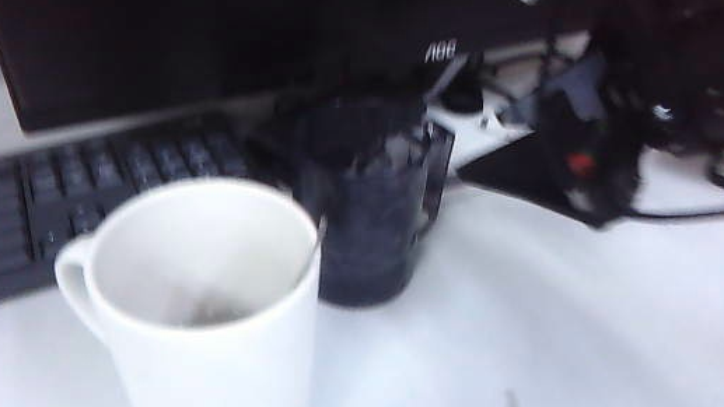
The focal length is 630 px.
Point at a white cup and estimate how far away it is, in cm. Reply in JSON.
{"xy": [193, 281], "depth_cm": 28.2}
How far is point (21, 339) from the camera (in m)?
0.354
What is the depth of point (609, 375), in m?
0.339
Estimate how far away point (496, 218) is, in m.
0.441
